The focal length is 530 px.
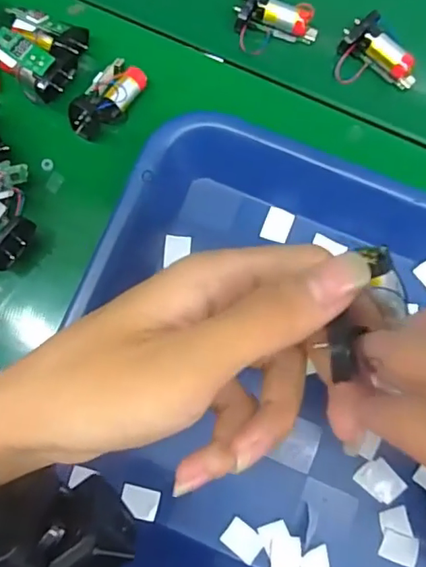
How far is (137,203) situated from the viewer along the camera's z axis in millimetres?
292

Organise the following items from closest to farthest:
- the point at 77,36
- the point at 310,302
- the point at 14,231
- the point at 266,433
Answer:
the point at 310,302, the point at 266,433, the point at 14,231, the point at 77,36

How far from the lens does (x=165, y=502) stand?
30.2 cm

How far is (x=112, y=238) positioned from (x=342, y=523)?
0.651 feet

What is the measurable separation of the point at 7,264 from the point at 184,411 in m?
0.174

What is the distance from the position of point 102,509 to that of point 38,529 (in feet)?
0.096

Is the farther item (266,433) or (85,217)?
(85,217)

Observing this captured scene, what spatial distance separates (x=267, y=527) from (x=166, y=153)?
212 millimetres

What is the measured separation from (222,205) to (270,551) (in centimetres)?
19.2

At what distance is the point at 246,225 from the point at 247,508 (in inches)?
6.27

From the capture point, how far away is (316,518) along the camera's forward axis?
30.4 centimetres

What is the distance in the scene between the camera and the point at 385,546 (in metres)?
0.302

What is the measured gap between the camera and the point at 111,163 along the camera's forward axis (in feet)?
1.108

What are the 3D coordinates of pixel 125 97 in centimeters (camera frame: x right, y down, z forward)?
(-5.4, -11.4, 31.4)

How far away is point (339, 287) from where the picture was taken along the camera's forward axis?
0.160 metres

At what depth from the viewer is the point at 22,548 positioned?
0.194m

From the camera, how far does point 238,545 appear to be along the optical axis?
30.0 cm

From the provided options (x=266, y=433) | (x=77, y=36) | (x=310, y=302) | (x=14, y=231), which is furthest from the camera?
(x=77, y=36)

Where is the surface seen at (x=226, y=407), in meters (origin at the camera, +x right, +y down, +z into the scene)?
(0.004, 0.047, 0.211)

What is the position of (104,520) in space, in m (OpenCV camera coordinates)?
(-0.044, 0.093, 0.216)

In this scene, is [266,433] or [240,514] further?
[240,514]

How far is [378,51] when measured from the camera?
330 mm
